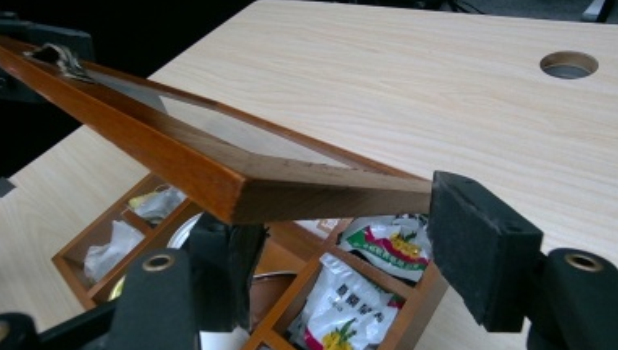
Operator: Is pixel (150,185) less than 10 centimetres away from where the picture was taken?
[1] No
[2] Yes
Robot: [1]
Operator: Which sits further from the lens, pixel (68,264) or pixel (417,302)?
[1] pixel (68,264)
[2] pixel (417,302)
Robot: [1]
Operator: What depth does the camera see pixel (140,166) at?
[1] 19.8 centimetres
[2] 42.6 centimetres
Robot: [2]
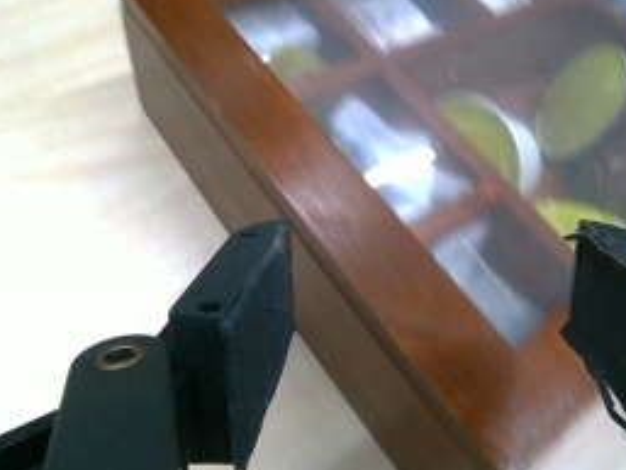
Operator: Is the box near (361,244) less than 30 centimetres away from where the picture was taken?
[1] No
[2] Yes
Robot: [2]
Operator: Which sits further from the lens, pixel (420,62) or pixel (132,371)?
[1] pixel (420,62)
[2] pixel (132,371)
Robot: [1]
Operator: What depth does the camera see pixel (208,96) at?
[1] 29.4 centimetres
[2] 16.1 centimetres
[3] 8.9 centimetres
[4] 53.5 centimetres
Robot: [2]
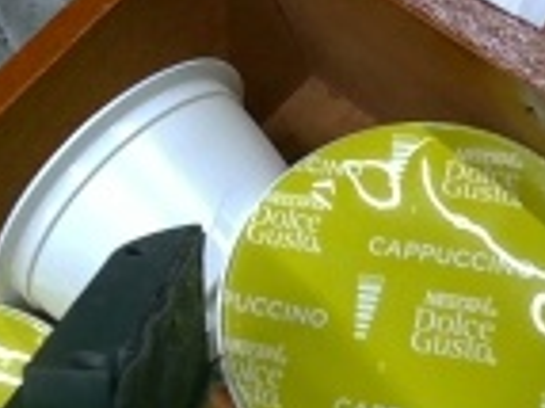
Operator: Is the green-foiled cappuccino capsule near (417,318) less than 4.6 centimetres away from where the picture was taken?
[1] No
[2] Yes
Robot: [1]
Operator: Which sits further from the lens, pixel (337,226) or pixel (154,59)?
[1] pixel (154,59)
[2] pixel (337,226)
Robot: [1]
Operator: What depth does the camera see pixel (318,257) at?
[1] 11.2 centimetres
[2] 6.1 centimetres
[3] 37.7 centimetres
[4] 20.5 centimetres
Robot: [1]
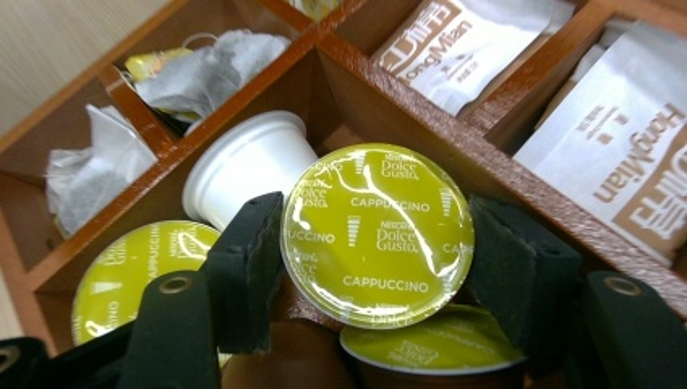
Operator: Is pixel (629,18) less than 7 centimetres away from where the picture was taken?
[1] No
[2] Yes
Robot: [1]
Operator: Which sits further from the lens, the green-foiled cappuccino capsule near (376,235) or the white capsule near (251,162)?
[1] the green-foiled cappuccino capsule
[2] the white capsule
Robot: [2]
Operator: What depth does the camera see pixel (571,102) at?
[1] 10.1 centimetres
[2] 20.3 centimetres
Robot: [1]
